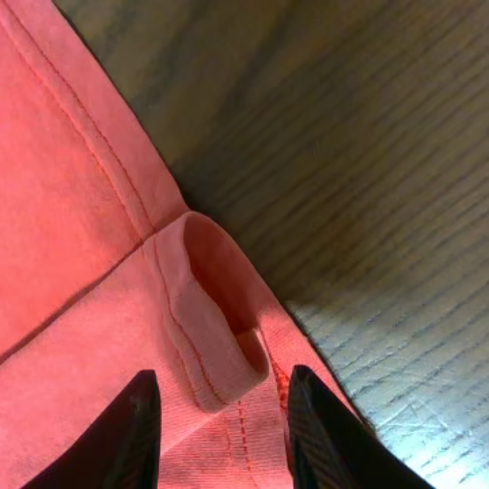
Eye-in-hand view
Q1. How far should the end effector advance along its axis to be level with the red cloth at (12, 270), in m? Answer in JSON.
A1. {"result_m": 0.060}

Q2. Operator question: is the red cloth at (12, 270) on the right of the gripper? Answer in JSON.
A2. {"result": false}

